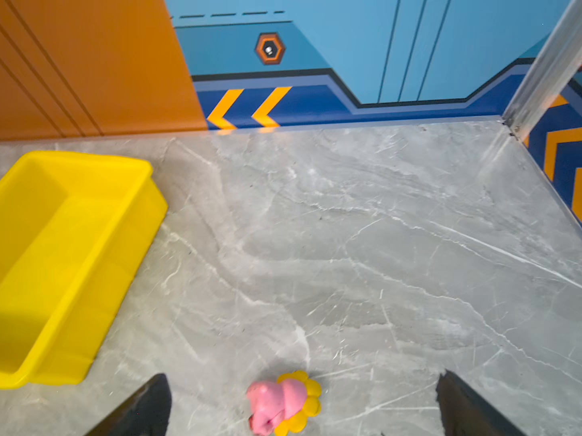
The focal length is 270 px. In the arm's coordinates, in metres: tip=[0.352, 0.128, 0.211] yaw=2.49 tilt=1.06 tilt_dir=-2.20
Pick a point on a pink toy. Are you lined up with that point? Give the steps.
Pink toy: pixel (281, 404)
Spot straight below the gripper: (310, 410)
Offset right in the image ≈ -0.025 m
Offset up in the image ≈ 0.005 m
Image right, in the arm's axes = (cos(yaw), sin(yaw)) = (cos(2.49), sin(2.49)) = (-0.795, 0.606)
Image up, in the arm's axes = (-sin(yaw), cos(yaw)) = (-0.606, -0.795)
Move = offset right × image right + offset up × image up = -0.025 × (-0.795, 0.606) + 0.005 × (-0.606, -0.795) = (0.017, -0.019) m
New position = tip + move = (0.352, 0.128) + (0.017, -0.019) = (0.369, 0.109) m
Distance to move = √(0.017² + (-0.019)²) = 0.025 m
Lined up (within 0.02 m)? 0.025 ≥ 0.02, so no
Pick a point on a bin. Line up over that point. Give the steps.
Bin: pixel (32, 257)
Spot straight below the gripper: (310, 410)
Offset right in the image ≈ -0.360 m
Offset up in the image ≈ 0.164 m
Image right, in the arm's axes = (cos(yaw), sin(yaw)) = (cos(2.49), sin(2.49)) = (-0.795, 0.606)
Image up, in the arm's axes = (-sin(yaw), cos(yaw)) = (-0.606, -0.795)
Move = offset right × image right + offset up × image up = -0.360 × (-0.795, 0.606) + 0.164 × (-0.606, -0.795) = (0.187, -0.349) m
New position = tip + move = (0.352, 0.128) + (0.187, -0.349) = (0.539, -0.221) m
Distance to move = √(0.187² + (-0.349)²) = 0.396 m
Lined up already (within 0.02 m)? 0.396 ≥ 0.02, so no
